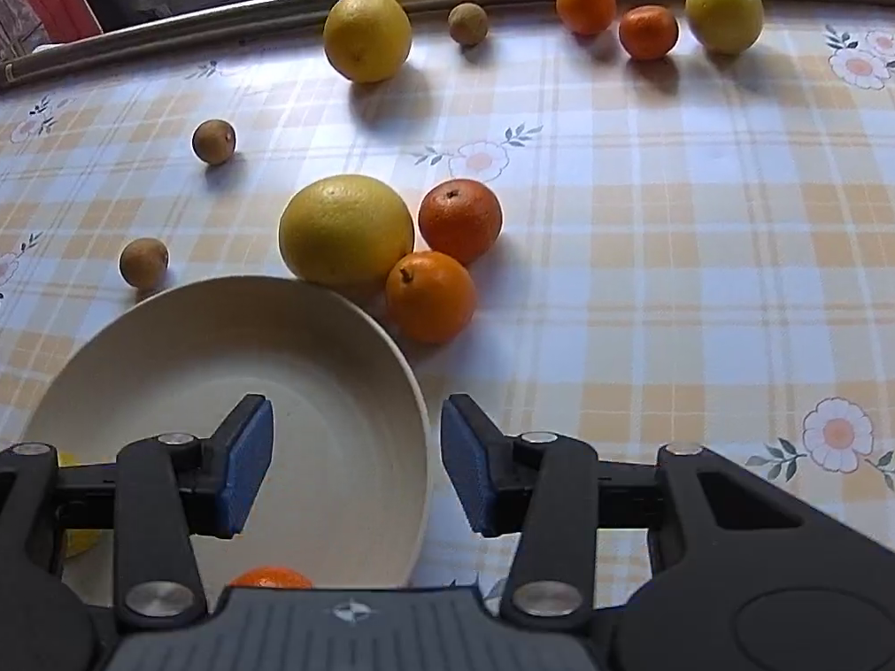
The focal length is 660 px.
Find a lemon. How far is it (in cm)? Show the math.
Pixel: (368, 27)
Edges: (323, 36), (411, 36)
Size in pixels = 411 - 323 = 88 px
True size ≈ 5.2 cm
Depth = focal length × true size / size in pixels = 660 × 5.2 / 88 = 39.0 cm
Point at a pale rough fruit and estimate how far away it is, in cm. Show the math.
Pixel: (344, 231)
Edges: (282, 213), (412, 249)
Size in pixels = √((412 - 282)² + (249 - 213)²) = 135 px
True size ≈ 5.8 cm
Depth = focal length × true size / size in pixels = 660 × 5.8 / 135 = 28.4 cm
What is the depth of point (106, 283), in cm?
37.1
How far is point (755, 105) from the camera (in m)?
0.300
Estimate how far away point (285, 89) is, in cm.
43.8
